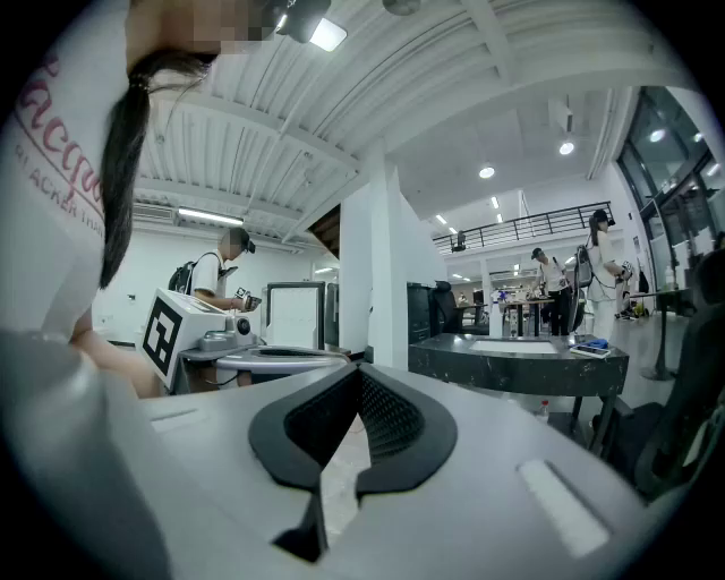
the surface at x=325, y=231 distance from viewpoint: 11 feet.
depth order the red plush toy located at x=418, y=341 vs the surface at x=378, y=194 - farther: Red plush toy not visible.
range to the surface at x=278, y=175: 6 feet.
